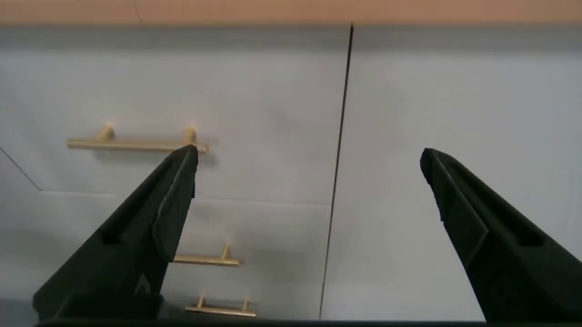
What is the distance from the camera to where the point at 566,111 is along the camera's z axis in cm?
26.4

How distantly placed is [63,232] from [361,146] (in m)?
0.519

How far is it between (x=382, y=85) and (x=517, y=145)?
164 mm

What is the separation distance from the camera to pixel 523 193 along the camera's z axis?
35.5 centimetres

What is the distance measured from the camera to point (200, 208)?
1.366 feet

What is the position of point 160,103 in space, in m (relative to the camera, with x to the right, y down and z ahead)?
(-0.125, -0.058, 0.285)

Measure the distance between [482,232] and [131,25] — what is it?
263mm

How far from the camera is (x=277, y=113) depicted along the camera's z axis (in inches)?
11.39

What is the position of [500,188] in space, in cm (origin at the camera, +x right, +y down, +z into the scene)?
(25.1, 3.1, 35.0)

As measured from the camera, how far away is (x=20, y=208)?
1.494 feet

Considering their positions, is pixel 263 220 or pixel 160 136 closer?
pixel 160 136

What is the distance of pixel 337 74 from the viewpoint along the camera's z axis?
25.3cm

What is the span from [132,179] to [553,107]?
454mm

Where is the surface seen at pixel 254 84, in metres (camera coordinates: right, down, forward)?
(-0.032, -0.070, 0.265)

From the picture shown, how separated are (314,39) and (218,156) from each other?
172mm

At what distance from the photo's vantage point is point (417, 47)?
9.07 inches

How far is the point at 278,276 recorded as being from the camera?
22.90 inches

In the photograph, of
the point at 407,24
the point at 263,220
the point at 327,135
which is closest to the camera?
the point at 407,24

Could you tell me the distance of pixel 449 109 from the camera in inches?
10.70

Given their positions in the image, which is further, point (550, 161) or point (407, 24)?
point (550, 161)

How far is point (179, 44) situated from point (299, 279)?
490 millimetres

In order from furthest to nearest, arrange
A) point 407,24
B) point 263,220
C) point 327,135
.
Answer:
point 263,220 > point 327,135 > point 407,24
